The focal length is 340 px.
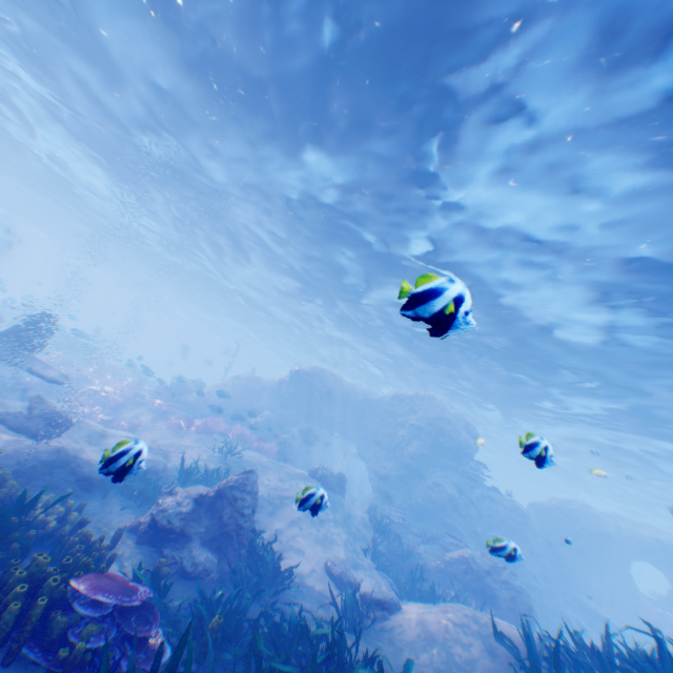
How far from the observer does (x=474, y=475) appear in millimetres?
20641

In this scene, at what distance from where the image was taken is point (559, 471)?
124 ft

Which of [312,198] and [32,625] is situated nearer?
[32,625]

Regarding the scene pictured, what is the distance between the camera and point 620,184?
877 cm

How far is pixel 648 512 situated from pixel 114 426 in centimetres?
5167

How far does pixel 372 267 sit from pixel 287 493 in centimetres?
1132

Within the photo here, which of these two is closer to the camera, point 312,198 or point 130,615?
point 130,615

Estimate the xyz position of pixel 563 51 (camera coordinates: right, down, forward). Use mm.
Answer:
(4711, -5936, 6996)

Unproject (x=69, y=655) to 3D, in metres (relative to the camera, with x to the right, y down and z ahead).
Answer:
(-3.06, 3.66, 3.86)

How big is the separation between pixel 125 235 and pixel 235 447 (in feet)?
81.4

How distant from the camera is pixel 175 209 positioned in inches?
851

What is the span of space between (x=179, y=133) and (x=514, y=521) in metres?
27.0

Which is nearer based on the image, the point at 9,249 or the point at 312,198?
the point at 312,198

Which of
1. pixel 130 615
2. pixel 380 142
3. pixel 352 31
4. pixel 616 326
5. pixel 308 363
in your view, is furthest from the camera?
pixel 308 363

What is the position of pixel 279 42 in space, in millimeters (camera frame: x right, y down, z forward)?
(-1598, -8195, 9383)

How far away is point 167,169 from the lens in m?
17.8

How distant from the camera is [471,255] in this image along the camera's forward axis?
1348 centimetres

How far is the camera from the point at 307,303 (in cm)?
2598

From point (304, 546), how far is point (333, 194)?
13.2 metres

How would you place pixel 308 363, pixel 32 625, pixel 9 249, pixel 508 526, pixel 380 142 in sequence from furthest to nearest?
pixel 9 249, pixel 308 363, pixel 508 526, pixel 380 142, pixel 32 625

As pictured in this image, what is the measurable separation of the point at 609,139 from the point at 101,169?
84.2 ft

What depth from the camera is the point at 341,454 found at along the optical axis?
102ft

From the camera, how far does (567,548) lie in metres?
22.7
